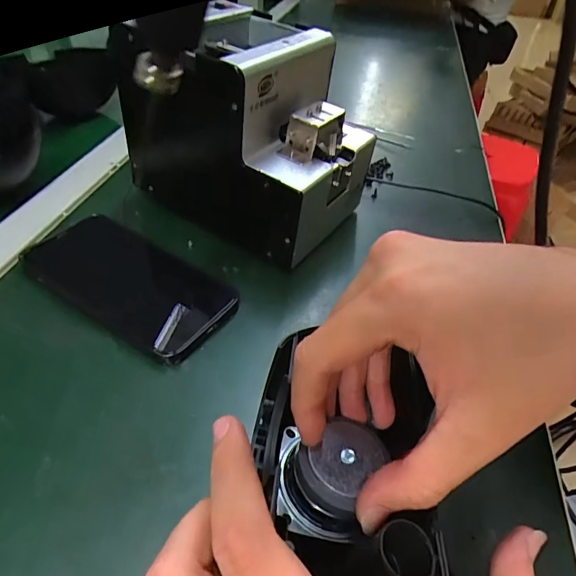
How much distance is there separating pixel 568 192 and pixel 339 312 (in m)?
2.16

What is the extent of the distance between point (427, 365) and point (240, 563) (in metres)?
0.09

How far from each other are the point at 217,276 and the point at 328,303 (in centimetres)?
9.2

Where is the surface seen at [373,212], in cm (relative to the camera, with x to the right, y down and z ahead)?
(9.1, -8.1, 45.9)

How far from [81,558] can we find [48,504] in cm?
3.2

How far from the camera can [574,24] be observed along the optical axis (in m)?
0.20

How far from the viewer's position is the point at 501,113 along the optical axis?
1684mm

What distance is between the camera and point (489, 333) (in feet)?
0.48

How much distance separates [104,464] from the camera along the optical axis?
232 mm

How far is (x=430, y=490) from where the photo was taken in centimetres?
15.6

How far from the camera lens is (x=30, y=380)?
26.6 centimetres

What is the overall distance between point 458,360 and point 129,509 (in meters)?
0.18

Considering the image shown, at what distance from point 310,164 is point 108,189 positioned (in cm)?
19.9

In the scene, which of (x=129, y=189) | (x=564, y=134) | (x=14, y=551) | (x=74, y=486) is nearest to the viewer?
(x=14, y=551)

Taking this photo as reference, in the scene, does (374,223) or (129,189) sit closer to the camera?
(129,189)

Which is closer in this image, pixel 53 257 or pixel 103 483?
pixel 103 483

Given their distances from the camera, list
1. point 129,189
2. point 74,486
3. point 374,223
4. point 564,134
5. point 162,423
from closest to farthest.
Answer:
point 74,486 → point 162,423 → point 129,189 → point 374,223 → point 564,134

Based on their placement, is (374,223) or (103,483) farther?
(374,223)

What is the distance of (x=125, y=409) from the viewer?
0.26 meters

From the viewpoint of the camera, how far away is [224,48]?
0.34m

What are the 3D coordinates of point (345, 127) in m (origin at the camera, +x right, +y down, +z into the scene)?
(0.049, -0.136, 0.366)

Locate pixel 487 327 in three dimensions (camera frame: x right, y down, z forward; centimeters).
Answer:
(6.8, 1.3, 14.7)

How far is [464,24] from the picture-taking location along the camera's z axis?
126.7 cm
